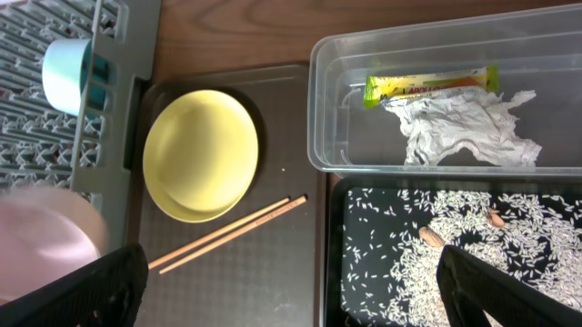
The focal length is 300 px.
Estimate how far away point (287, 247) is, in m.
0.366
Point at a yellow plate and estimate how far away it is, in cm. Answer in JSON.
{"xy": [201, 153], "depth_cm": 42.5}
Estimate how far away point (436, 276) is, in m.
0.314
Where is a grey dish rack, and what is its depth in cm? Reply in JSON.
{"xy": [64, 150], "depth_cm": 50.1}
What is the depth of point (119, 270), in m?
0.082
